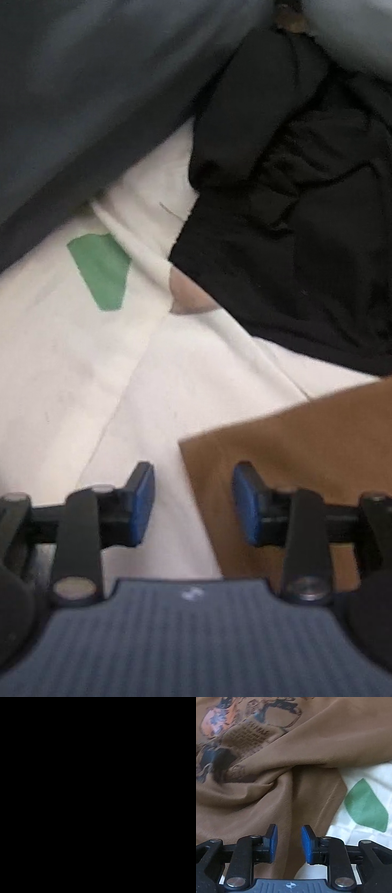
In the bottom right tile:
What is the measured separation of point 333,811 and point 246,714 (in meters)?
0.187

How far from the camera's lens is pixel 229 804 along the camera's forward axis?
0.211 meters

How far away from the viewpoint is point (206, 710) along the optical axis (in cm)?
30.5

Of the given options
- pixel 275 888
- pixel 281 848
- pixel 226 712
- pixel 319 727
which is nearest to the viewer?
pixel 275 888

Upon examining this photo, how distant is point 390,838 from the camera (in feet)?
0.710

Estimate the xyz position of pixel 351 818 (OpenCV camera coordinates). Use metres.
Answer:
(0.075, 0.032, 0.230)

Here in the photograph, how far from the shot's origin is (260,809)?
20.1 centimetres

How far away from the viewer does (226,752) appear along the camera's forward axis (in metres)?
0.241

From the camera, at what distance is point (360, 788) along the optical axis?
0.238 metres

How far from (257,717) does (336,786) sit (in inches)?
5.52

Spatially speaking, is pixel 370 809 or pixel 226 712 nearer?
pixel 370 809

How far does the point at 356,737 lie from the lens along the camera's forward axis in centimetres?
22.2

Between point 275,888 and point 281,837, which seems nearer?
point 275,888

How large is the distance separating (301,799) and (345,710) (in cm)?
14.8

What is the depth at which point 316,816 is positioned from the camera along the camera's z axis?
23.1 centimetres

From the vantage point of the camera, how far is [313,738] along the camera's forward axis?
0.712ft

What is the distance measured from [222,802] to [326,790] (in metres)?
0.132

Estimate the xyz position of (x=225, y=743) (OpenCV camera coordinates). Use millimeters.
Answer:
(-98, -73, 244)

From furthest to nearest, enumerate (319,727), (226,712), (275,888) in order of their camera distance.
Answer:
(226,712)
(319,727)
(275,888)

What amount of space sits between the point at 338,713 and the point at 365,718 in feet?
0.152

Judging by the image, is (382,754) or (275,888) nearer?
(275,888)

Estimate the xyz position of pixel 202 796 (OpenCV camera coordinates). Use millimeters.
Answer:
(-112, 3, 204)

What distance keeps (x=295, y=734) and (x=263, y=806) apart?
94mm
